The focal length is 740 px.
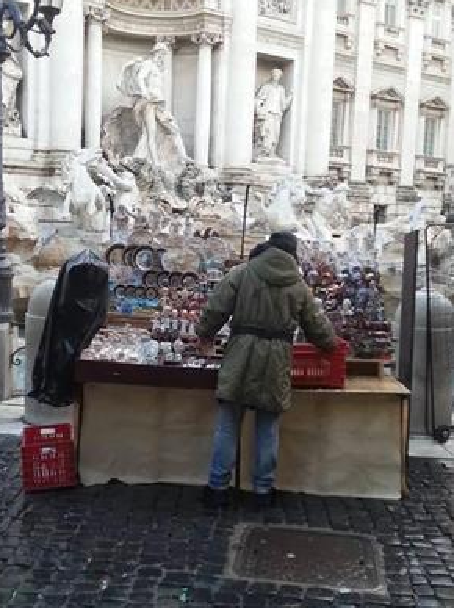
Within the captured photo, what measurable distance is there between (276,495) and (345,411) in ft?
2.42

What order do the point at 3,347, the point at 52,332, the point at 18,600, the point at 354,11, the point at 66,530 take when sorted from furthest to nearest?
the point at 354,11, the point at 3,347, the point at 52,332, the point at 66,530, the point at 18,600

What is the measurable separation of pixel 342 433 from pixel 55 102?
1714 centimetres

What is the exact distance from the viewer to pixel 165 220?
14.8 m

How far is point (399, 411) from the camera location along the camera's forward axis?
198 inches

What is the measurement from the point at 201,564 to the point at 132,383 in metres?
1.42

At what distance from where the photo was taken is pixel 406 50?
29341mm

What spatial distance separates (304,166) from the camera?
84.3 feet

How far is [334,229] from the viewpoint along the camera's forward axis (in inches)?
826

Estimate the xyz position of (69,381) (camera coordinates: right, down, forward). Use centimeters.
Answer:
(-106, 52, 497)

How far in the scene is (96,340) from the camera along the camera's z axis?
5452mm

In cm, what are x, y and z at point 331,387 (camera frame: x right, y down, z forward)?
(70, 56, 497)

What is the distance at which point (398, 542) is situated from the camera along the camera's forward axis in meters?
4.26

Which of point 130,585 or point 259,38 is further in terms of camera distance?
point 259,38

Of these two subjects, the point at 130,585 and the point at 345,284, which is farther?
the point at 345,284

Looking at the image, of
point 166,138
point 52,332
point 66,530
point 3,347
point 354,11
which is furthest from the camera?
point 354,11

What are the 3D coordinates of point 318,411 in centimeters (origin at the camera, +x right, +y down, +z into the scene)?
(62, 73, 505)

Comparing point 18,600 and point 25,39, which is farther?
point 25,39

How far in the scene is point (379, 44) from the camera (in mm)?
28652

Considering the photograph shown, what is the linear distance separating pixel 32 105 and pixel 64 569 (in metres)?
18.2

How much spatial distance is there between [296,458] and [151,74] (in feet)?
59.4

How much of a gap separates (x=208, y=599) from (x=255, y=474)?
53.8 inches

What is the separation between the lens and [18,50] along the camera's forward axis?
63.8 feet
